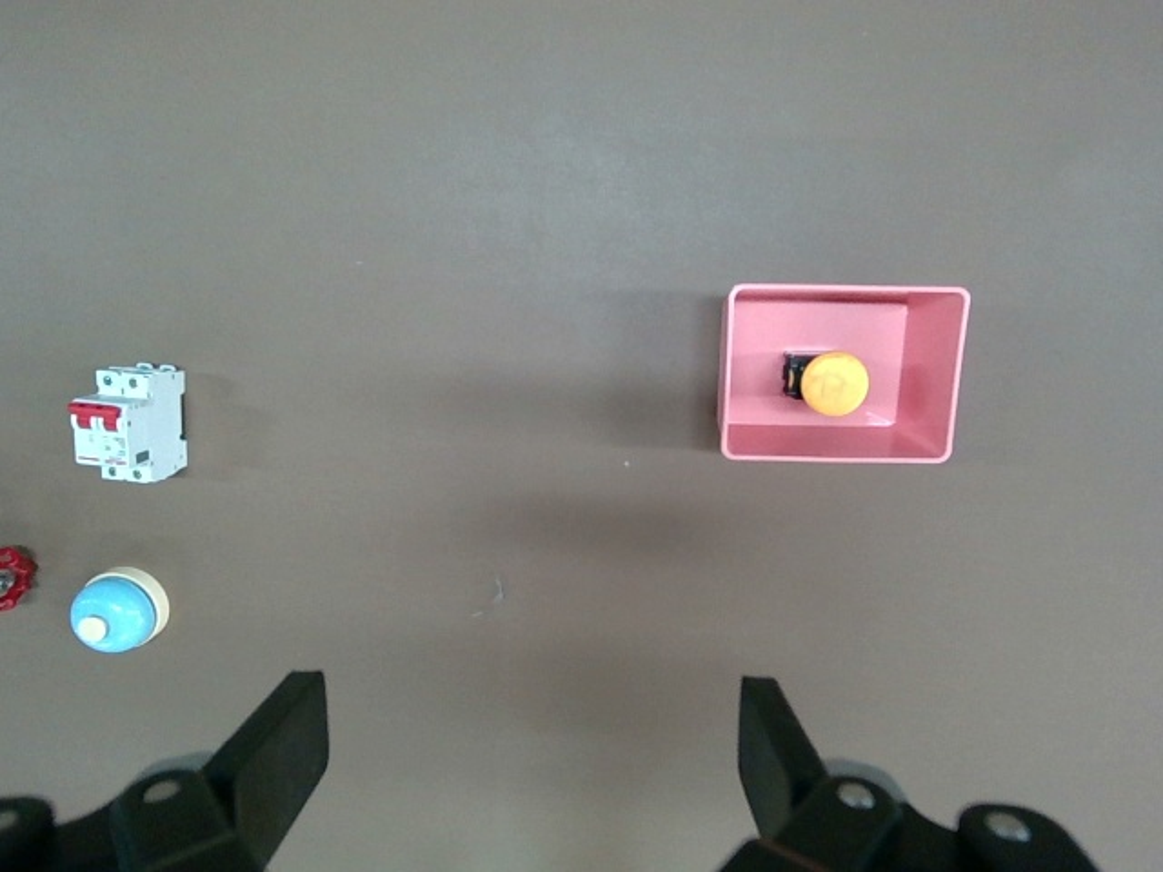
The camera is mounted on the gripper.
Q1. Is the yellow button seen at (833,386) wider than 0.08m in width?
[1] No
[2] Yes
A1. 1

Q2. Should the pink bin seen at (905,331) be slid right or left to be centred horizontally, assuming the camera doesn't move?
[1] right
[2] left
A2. 2

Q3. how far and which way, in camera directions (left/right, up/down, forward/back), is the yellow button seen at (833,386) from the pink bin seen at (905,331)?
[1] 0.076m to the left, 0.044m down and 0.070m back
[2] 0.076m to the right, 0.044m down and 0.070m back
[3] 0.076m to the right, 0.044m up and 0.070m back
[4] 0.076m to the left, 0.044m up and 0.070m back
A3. 1

